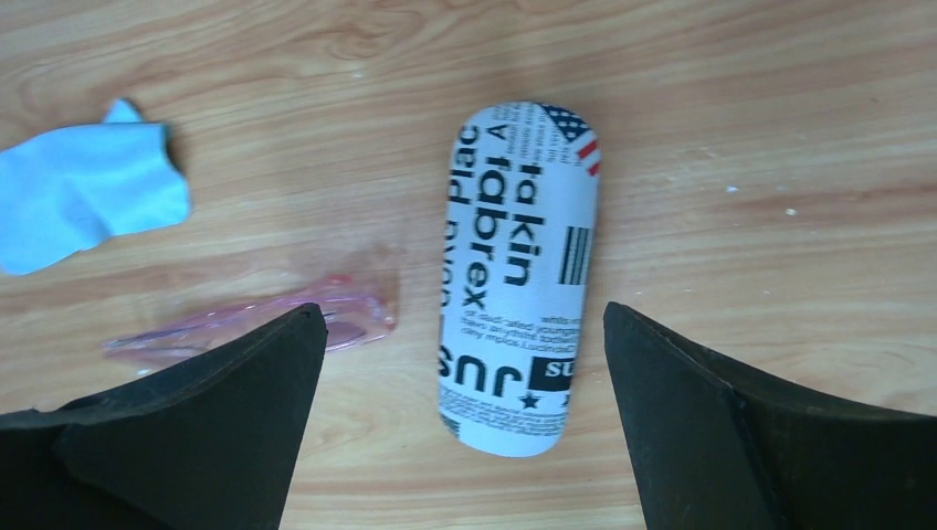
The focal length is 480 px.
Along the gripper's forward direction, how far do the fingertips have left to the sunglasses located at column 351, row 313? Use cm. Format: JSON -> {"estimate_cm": 5.6}
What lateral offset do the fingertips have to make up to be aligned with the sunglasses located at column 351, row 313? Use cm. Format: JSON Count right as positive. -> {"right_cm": -5.3}
